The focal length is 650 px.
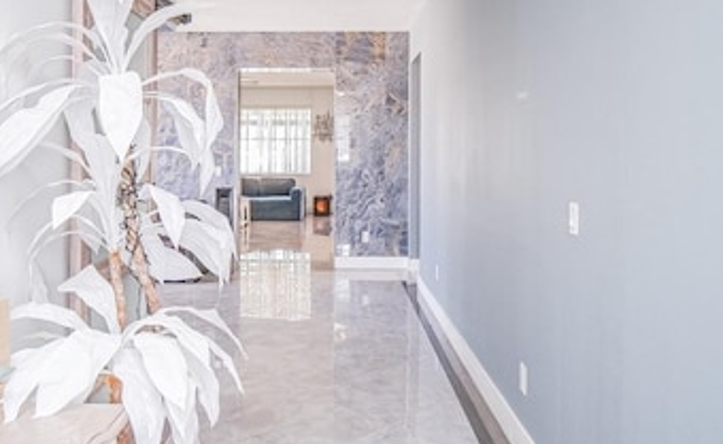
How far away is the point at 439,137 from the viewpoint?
5531 millimetres

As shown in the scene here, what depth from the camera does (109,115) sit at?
4.27 feet

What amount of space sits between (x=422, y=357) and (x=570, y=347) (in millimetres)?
2032

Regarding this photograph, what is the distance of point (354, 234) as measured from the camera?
25.5 ft

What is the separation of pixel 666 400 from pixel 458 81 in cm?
315

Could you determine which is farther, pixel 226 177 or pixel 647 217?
pixel 226 177

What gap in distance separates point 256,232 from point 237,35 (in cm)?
448

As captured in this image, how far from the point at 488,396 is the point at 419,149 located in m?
3.90

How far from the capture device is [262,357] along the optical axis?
424 cm

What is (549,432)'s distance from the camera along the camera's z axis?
271cm

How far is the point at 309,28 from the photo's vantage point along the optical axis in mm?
7328

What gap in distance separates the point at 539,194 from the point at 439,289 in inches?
111

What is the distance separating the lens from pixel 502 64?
333 cm

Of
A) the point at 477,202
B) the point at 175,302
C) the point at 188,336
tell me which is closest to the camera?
the point at 188,336

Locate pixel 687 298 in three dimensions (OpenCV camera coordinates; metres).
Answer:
(0.76, 0.17, 1.65)

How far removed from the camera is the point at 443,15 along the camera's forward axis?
16.7ft

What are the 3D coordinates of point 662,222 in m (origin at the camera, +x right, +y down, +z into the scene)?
(0.76, -0.01, 1.77)

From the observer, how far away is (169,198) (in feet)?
5.02

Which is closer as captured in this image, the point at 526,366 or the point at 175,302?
the point at 526,366

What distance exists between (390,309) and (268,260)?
276cm

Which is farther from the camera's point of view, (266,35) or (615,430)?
(266,35)

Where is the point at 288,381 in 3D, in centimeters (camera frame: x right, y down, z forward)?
(-44, 91, 384)

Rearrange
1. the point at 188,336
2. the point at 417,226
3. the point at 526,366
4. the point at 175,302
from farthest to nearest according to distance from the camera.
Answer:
the point at 417,226
the point at 175,302
the point at 526,366
the point at 188,336
